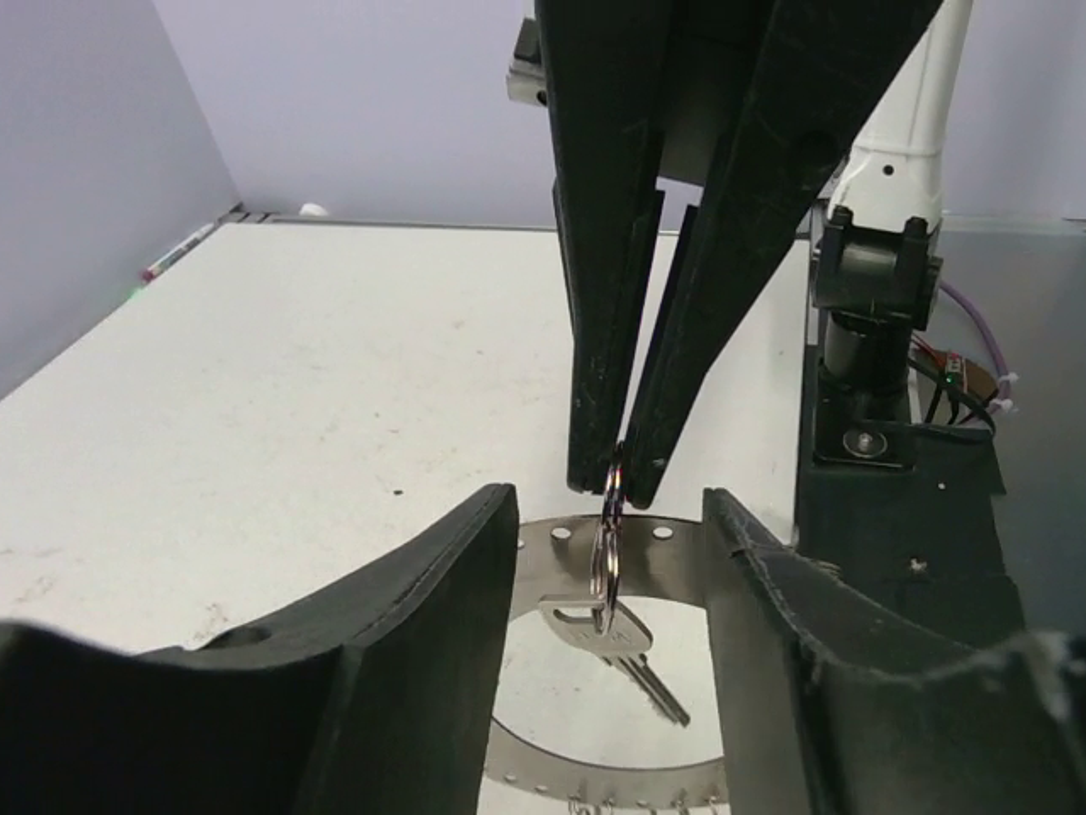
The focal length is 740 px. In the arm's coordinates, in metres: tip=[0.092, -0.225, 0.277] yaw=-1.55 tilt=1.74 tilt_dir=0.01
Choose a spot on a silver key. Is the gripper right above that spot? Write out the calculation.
Silver key: pixel (618, 646)
Spot straight below the gripper: (611, 542)
Gap right in the image ≈ 0.000 m
Gap up in the image ≈ -0.006 m
Image right, in the arm's axes = (cos(yaw), sin(yaw)) = (cos(-1.55), sin(-1.55)) = (0.021, -1.000)
Image up, in the arm's axes = (-sin(yaw), cos(yaw)) = (1.000, 0.021)
Move = gap right × image right + gap up × image up = 0.000 × (0.021, -1.000) + (-0.006) × (1.000, 0.021) = (-0.006, 0.000) m
New position = tip + move = (0.092, -0.225) + (-0.006, 0.000) = (0.086, -0.225) m
Distance to move = √((-0.006)² + 0.000²) = 0.006 m
Lined up (within 0.02 m)? 0.006 < 0.02, so yes
